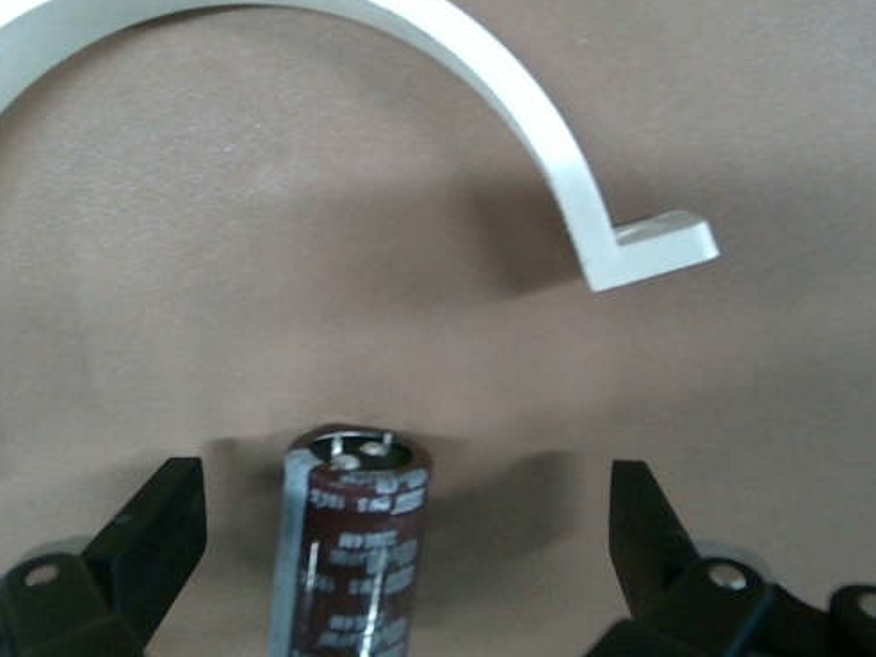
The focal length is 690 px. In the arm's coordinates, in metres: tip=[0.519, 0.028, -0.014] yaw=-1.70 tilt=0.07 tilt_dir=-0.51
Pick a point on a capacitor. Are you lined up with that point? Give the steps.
Capacitor: pixel (355, 543)
Where the gripper would land: (407, 498)
Error right in the image ≈ -0.009 m
Error up in the image ≈ 0.005 m, ignoring height (the point only appears below the landing spot because of the viewpoint)
Image right, in the arm's axes = (cos(yaw), sin(yaw)) = (cos(-1.70), sin(-1.70)) = (-0.129, -0.992)
Image up, in the arm's axes = (-sin(yaw), cos(yaw)) = (0.992, -0.129)
Move = error right × image right + error up × image up = -0.009 × (-0.129, -0.992) + 0.005 × (0.992, -0.129) = (0.006, 0.008) m
Goal = tip + move = (0.519, 0.028) + (0.006, 0.008) = (0.525, 0.036) m
Distance to move = √(0.006² + 0.008²) = 0.010 m
Lined up (within 0.02 m)? 0.010 < 0.02, so yes
